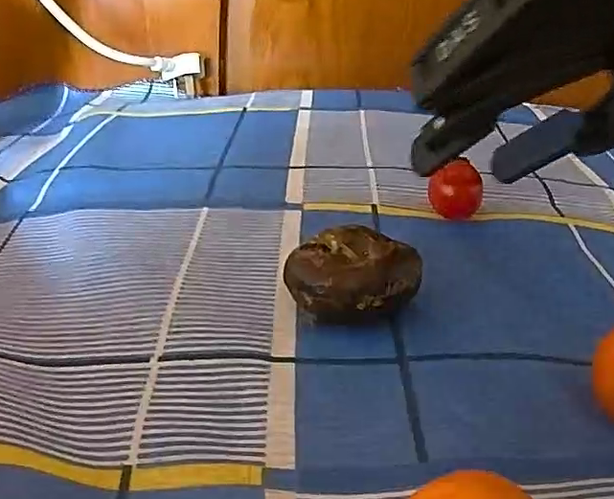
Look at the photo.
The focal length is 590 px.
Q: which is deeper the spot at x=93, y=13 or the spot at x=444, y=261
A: the spot at x=93, y=13
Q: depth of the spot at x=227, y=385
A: 170mm
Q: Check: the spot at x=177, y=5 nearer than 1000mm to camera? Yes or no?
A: yes
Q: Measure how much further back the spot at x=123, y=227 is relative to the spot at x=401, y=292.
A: 68mm
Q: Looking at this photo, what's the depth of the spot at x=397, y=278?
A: 192mm
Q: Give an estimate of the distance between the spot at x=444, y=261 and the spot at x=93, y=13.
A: 392mm
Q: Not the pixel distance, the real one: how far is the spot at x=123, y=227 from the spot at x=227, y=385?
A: 120mm
